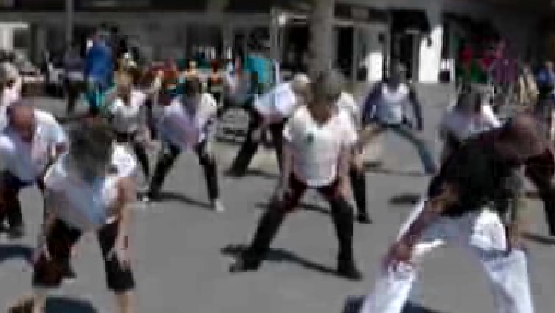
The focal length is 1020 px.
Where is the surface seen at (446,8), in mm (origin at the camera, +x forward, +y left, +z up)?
(7094, -1175, 1031)

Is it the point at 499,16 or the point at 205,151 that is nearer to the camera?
the point at 499,16

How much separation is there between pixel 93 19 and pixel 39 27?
1.53 feet

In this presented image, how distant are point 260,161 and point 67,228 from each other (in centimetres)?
521

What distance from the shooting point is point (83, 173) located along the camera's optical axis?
4208 mm

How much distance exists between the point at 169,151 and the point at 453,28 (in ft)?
8.07

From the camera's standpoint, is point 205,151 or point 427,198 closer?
point 427,198

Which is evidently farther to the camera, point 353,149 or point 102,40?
point 353,149

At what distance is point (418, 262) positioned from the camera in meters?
4.97

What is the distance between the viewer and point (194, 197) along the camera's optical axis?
874 cm

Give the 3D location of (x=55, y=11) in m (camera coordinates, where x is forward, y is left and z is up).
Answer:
(4.43, 0.96, 0.63)

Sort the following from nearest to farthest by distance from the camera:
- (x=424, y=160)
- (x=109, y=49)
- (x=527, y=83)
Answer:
(x=109, y=49)
(x=527, y=83)
(x=424, y=160)

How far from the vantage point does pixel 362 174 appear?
7.31m

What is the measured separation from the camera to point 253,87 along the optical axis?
4567mm

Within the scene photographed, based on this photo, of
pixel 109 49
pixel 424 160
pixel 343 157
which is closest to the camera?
pixel 109 49

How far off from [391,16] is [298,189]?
1.18 m

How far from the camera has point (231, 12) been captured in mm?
3822

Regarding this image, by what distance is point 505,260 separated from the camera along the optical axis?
16.4ft

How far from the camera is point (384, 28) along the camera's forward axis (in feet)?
19.7

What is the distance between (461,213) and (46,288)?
1.96 m

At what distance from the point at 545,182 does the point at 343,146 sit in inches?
63.8

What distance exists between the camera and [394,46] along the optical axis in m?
5.33

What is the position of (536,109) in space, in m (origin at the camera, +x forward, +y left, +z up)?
(4.61, -1.17, 0.21)
